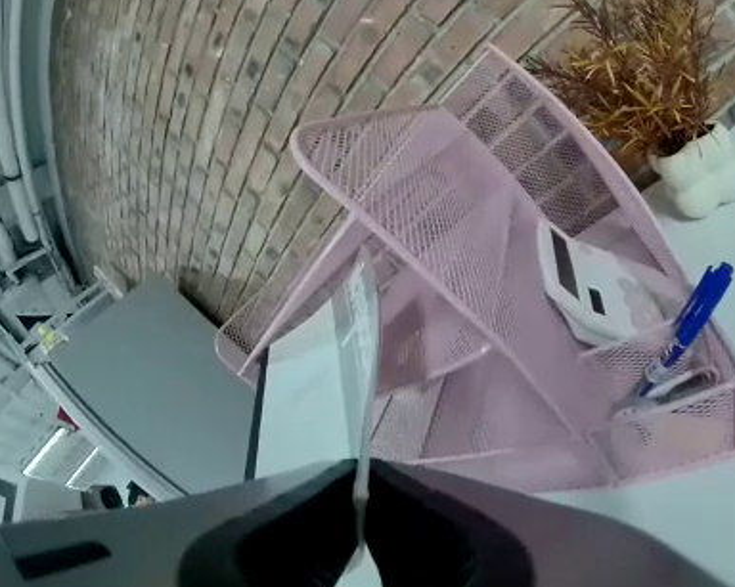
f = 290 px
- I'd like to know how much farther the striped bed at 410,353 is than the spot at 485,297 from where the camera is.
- not visible
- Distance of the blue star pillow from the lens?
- can't see any blue star pillow
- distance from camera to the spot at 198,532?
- 47 millimeters
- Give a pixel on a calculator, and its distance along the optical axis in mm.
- 588,274, 191 millimeters
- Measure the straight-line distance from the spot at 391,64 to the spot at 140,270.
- 1321 millimeters
